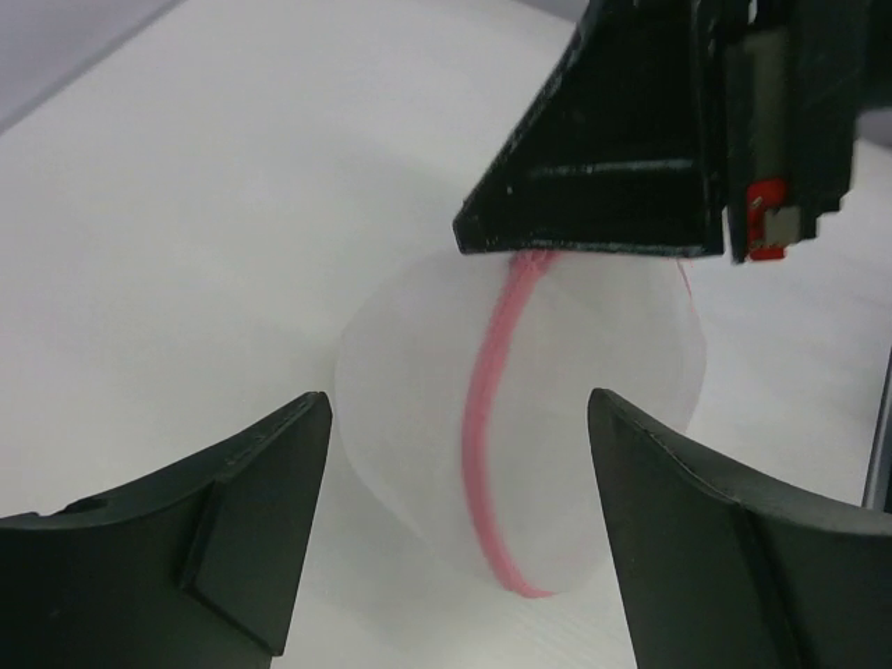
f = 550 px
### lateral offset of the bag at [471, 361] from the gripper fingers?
0.4 in right

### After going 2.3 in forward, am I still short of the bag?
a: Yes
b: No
a

